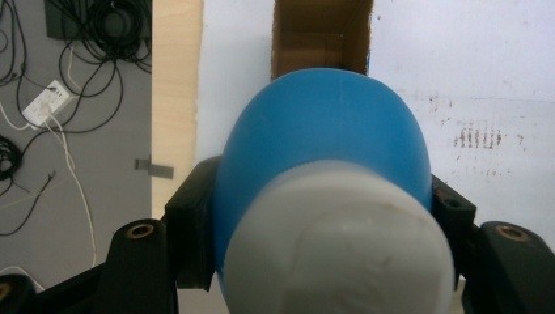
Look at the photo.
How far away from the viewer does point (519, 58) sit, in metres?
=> ~0.434 m
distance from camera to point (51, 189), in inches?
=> ~51.2 in
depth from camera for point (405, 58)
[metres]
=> ~0.447 m
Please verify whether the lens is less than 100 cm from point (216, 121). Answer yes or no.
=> Yes
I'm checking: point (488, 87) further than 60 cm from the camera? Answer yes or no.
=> No
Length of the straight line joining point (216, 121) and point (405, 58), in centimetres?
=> ~32.2 cm
